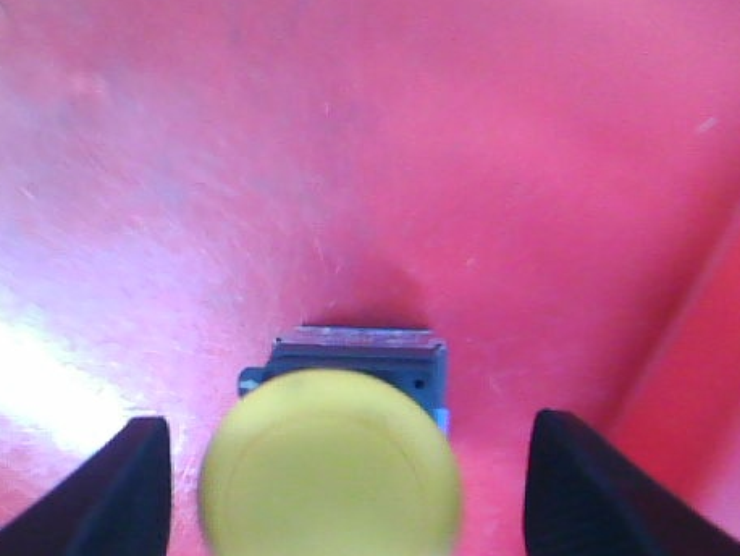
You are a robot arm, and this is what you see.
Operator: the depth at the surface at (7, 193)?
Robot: Around 19cm
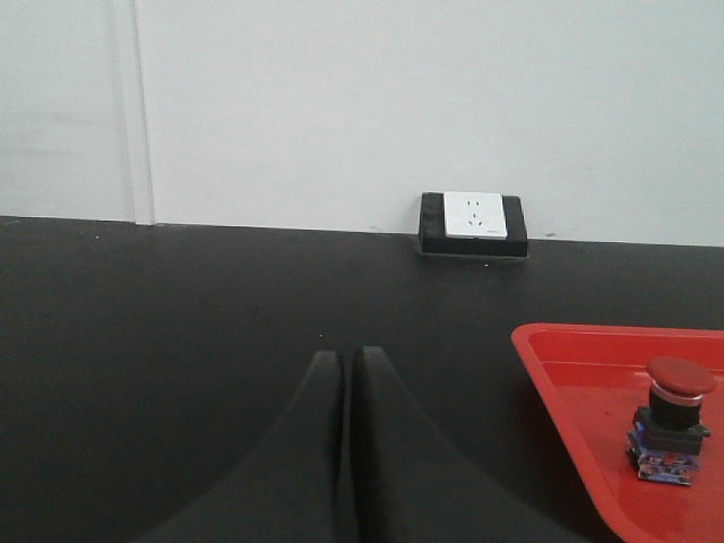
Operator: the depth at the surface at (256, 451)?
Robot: Around 8cm
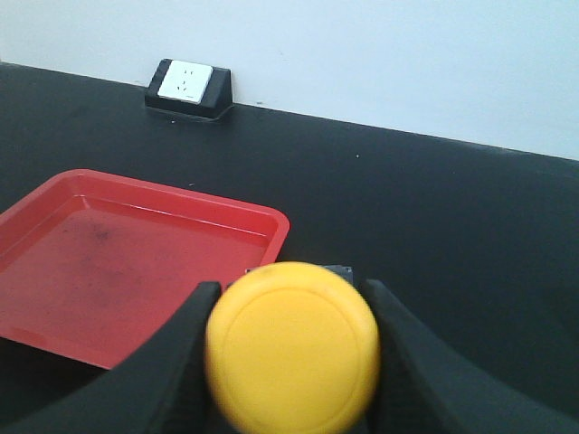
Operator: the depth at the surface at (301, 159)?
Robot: Around 74cm
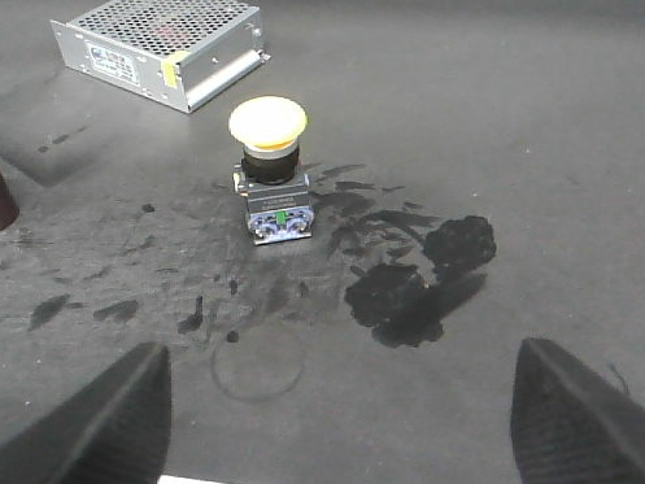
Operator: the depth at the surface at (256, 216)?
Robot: Around 35cm
